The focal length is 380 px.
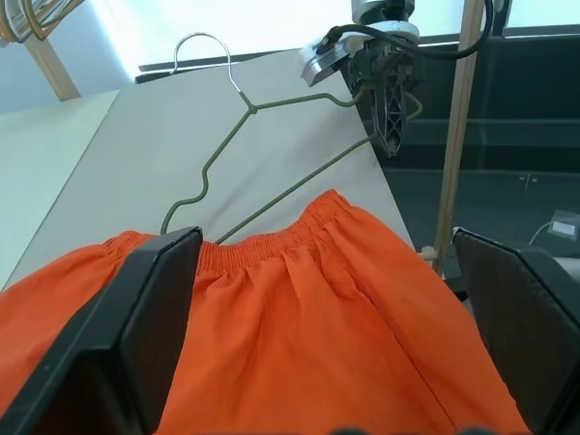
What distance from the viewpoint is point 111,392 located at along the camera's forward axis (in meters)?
0.06

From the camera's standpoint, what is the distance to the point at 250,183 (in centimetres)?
43.9

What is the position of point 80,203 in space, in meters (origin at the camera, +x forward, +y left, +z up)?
(0.474, 0.260, 0.018)

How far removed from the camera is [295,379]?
24.5 centimetres

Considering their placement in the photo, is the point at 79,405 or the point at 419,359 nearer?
the point at 79,405

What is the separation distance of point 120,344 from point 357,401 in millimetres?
200

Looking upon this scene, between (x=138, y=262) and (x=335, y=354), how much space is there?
0.20 m

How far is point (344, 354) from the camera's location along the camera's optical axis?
0.24m

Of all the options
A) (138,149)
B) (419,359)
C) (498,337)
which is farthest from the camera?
(138,149)

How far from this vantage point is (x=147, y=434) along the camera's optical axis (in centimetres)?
7.2

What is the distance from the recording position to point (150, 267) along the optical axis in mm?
76

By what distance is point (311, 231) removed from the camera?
1.053ft

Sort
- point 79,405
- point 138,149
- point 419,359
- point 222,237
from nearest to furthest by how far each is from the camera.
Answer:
1. point 79,405
2. point 419,359
3. point 222,237
4. point 138,149

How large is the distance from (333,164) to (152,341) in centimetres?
37.5

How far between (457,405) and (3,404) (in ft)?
0.97

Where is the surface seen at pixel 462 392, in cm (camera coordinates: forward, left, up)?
(20.8, -9.5, -9.7)

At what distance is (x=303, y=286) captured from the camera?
0.919 ft

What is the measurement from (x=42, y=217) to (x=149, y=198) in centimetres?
13.8

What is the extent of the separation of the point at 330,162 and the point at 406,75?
0.392 feet

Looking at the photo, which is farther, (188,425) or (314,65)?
(314,65)

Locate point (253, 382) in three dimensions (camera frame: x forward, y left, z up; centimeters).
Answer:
(25.0, 2.4, -10.8)

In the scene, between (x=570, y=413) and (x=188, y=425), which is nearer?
(x=570, y=413)

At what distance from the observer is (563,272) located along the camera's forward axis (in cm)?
7.2
